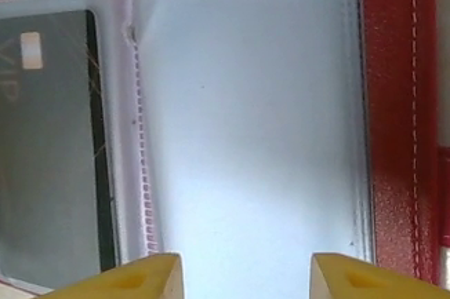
From the fingertips, the distance to the black VIP card located at 39,76 comes to 115 mm.
